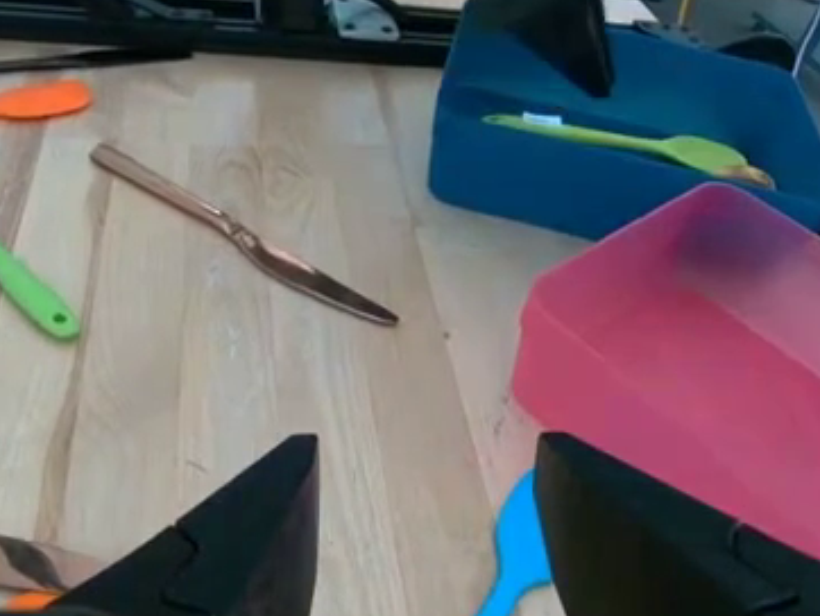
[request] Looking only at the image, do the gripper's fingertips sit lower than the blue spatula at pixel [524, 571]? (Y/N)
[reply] N
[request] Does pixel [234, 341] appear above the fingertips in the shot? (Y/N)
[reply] Y
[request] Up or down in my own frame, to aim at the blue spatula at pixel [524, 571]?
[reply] down
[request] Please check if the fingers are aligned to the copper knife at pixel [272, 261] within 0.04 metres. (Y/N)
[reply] N
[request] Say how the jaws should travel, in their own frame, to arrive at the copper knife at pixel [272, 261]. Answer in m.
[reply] left: 0.058 metres / down: 0.053 metres / forward: 0.316 metres
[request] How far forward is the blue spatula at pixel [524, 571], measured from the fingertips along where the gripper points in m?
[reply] about 0.162 metres
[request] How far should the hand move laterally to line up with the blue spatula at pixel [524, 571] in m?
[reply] right: 0.062 metres
